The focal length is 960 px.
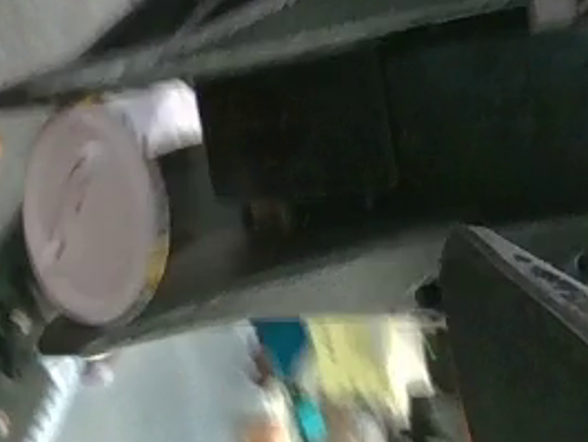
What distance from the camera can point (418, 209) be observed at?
23.0 cm

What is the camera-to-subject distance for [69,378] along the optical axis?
609 millimetres

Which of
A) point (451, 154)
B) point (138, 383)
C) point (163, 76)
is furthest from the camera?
point (138, 383)

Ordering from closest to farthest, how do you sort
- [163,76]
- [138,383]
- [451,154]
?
[163,76]
[451,154]
[138,383]

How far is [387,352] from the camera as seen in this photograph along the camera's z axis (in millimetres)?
1122

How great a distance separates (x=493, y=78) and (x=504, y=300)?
0.103 m

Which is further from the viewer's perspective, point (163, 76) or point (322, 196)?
point (322, 196)

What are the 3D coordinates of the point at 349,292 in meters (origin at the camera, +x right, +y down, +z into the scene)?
(0.011, 0.014, 0.202)

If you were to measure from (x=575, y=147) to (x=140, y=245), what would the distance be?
99 mm

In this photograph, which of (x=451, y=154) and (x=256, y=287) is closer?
(x=256, y=287)

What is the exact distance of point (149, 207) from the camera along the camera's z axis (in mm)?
170

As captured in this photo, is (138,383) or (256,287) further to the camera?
(138,383)

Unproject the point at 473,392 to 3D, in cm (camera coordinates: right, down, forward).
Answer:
(2.4, 2.3, 13.9)

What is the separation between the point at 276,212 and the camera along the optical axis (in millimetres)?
243

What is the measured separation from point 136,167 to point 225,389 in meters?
0.761

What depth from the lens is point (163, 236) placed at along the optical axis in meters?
0.174

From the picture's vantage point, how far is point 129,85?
0.578 ft

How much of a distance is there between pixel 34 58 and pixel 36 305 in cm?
16.4

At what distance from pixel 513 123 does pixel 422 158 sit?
2.2 centimetres

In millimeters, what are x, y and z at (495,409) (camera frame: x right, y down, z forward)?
(25, 24, 129)

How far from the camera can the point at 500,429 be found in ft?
0.422

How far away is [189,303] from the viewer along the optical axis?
0.611 ft

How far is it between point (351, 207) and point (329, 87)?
0.030 metres
